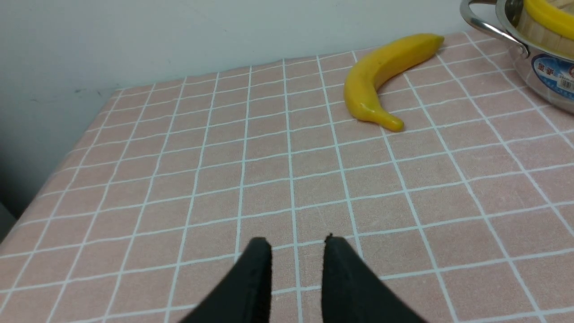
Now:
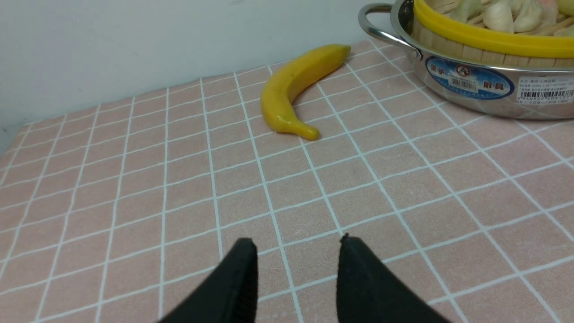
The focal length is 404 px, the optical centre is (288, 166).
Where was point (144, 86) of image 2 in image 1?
[229, 62]
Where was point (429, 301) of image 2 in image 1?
[514, 315]
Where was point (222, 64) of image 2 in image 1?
[306, 47]
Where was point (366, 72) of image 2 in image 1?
[459, 66]
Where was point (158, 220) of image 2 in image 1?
[235, 194]
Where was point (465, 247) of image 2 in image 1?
[560, 264]
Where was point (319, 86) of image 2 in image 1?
[406, 76]
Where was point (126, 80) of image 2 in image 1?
[213, 55]
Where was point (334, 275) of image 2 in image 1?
[411, 272]
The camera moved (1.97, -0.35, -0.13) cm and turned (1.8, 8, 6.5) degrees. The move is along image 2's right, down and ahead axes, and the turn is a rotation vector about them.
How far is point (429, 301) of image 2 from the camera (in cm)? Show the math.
In image 1: (514, 315)
Lens distortion: small
Corrected for the turn = (514, 315) rotated by (-1.8, -8, -6.5) degrees = (462, 297)
Shift in x = 462 - 429 = 33 px
Pixels from centre = 462 - 288 = 174 px
Depth = (focal length × move right - pixels from centre × move ahead) / shift = (404 × 1.97 - 174 × (-0.13)) / 33 = (795.88 - (-22.62)) / 33 = 818.5 / 33 = 24.8 cm
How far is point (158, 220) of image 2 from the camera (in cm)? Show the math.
In image 1: (235, 194)
Lens distortion: small
Corrected for the turn = (235, 194) rotated by (-1.8, -8, -6.5) degrees = (180, 217)
Shift in x = 180 - 158 = 22 px
Pixels from centre = 180 - 288 = -108 px
Depth = (focal length × move right - pixels from centre × move ahead) / shift = (404 × 1.97 - (-108) × (-0.13)) / 22 = (795.88 - 14.04) / 22 = 781.84 / 22 = 35.5 cm
